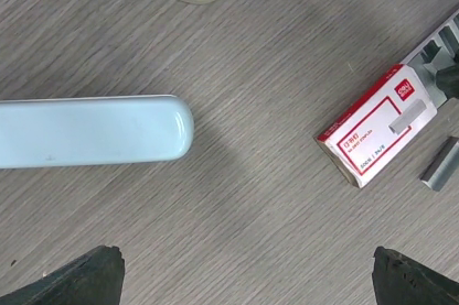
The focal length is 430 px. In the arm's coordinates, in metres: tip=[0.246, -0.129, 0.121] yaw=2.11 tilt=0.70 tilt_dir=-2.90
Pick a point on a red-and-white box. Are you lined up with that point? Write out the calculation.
Red-and-white box: pixel (393, 111)
Going straight down, the gripper lands at: (203, 195)
Offset right in the picture ≈ 0.112 m
Offset up in the picture ≈ 0.047 m
Picture right, in the arm's axes = (cos(yaw), sin(yaw)) = (cos(2.11), sin(2.11)) = (-0.513, 0.858)
Picture up, in the arm's axes = (-sin(yaw), cos(yaw)) = (-0.858, -0.513)
Move = offset right * picture right + offset up * picture up = 0.112 * (-0.513, 0.858) + 0.047 * (-0.858, -0.513) = (-0.098, 0.072) m
New position = tip + move = (0.246, -0.129) + (-0.098, 0.072) = (0.148, -0.057) m
Length of the move = sqrt((-0.098)^2 + 0.072^2) = 0.122 m
Lined up (within 0.02 m)? 0.122 >= 0.02, so no
